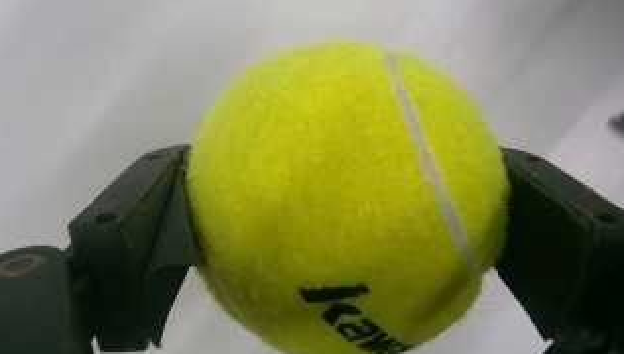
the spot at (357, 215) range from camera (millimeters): 61
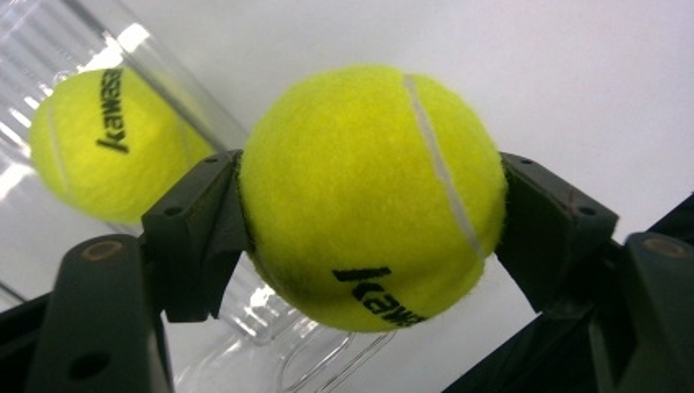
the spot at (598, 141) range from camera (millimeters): 223
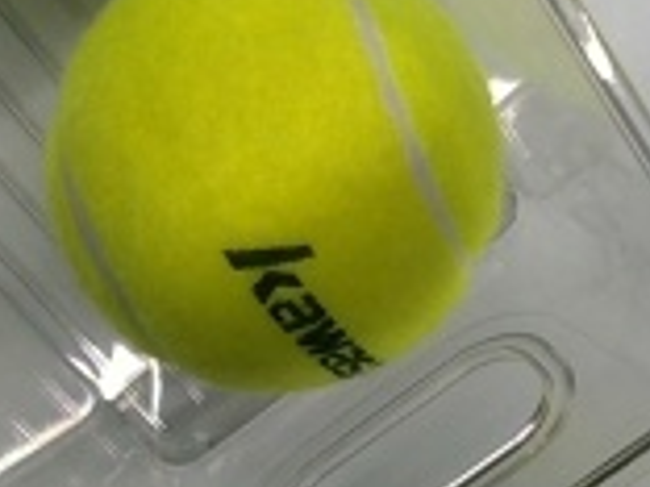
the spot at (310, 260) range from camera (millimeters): 111
